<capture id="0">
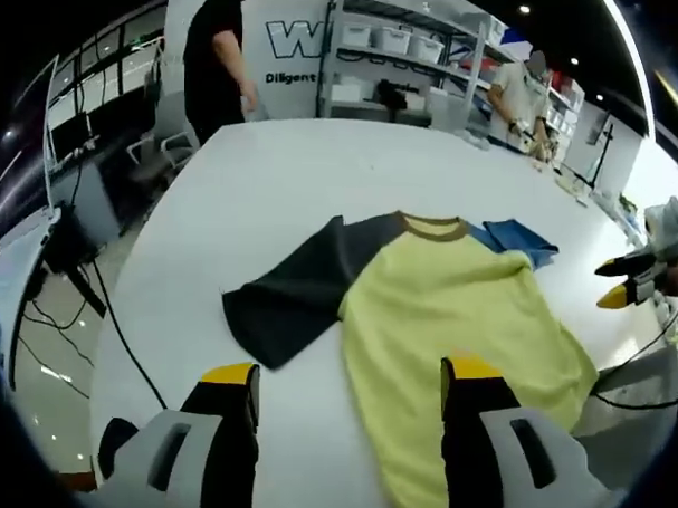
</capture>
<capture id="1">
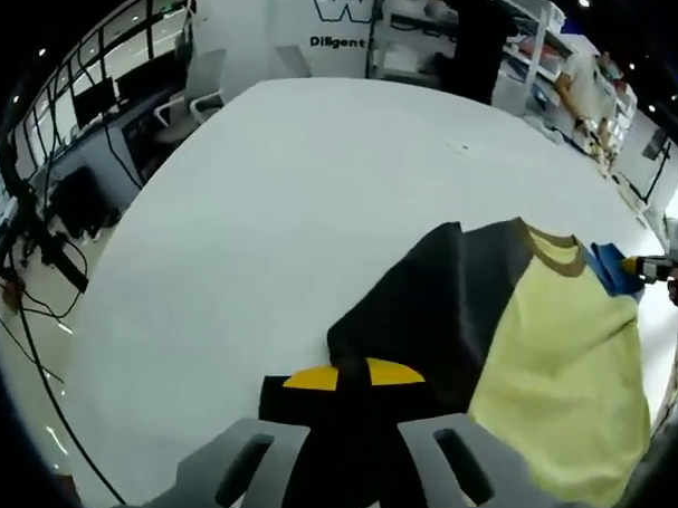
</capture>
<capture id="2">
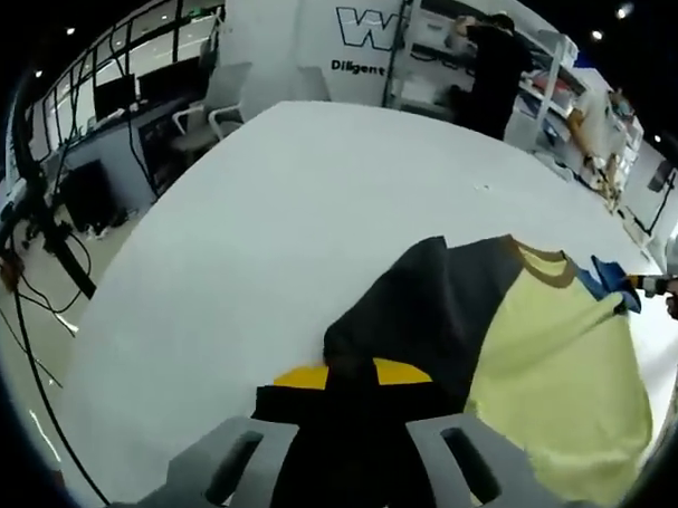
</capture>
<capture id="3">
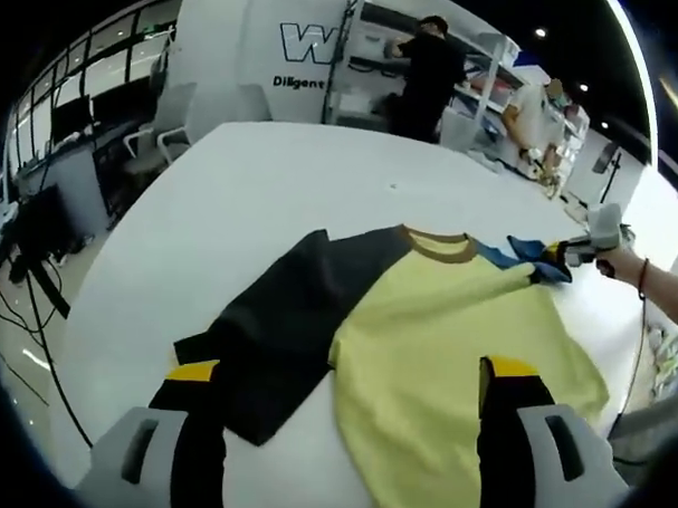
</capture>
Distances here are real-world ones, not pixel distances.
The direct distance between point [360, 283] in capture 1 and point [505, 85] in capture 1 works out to 247.1 cm.
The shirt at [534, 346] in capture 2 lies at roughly 13.3 cm from the camera.
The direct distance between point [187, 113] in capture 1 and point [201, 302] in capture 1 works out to 189.4 cm.
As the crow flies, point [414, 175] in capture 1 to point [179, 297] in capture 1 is 26.5 cm.
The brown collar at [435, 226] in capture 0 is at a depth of 37.8 cm.
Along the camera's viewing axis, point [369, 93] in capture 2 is 198.5 cm out.
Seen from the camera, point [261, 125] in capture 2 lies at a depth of 47.6 cm.
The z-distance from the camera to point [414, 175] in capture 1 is 25.5 cm.
